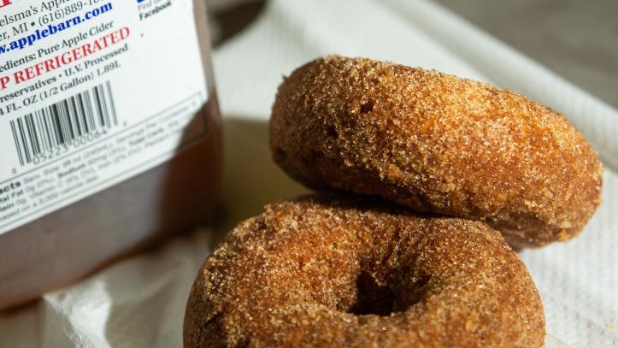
(1) closer one? the surface at (312, 38) / the barcode
Solution: the barcode
(2) The barcode at (63, 122) to the surface at (478, 301), how far?
Solution: 4.7 in
(3) Quick check: how far is the surface at (277, 37) from the surface at (215, 222)?
Solution: 3.3 in
